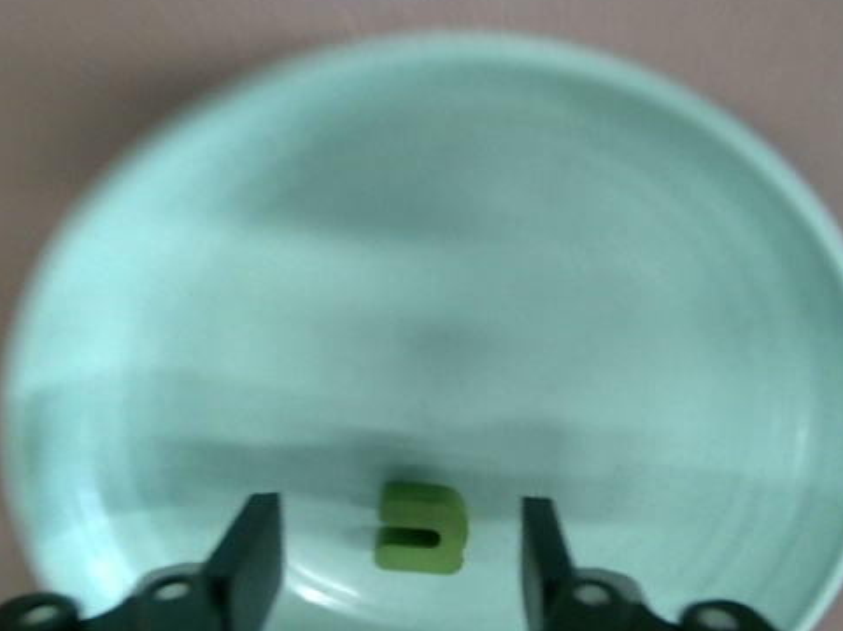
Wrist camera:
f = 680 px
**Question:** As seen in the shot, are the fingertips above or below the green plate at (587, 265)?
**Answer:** below

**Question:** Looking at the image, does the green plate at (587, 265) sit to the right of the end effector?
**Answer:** yes

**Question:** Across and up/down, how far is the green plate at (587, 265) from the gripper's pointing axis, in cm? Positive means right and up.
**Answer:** 4.4, 6.4

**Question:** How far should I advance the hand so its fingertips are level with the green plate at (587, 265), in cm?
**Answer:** 0.6

